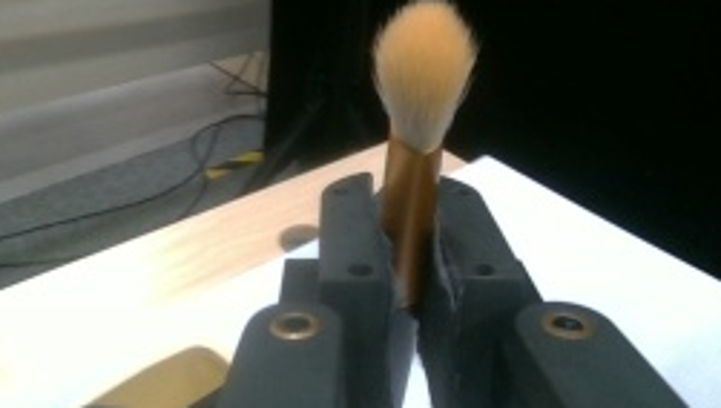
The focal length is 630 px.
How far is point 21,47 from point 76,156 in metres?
0.399

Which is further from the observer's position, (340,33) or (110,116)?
(110,116)

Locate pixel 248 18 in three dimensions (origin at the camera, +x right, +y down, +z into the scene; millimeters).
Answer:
(-332, -547, 1814)

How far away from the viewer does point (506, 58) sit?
4.358ft

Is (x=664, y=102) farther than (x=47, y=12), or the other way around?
(x=47, y=12)

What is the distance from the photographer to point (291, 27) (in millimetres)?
1418

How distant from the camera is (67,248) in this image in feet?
4.684

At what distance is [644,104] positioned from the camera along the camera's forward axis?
114.7cm

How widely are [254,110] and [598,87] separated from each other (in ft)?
4.091

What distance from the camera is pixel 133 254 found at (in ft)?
1.614

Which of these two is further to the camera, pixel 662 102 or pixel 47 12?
pixel 47 12

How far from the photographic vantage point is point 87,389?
362 mm

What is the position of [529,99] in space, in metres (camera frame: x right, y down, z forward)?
(0.354, -0.220, 1.314)

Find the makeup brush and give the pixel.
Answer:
[417, 116]

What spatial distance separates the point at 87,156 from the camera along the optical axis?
5.529 feet

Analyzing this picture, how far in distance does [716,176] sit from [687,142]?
0.075 metres

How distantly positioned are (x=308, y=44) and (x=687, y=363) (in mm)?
1177

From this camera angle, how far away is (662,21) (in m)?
1.081
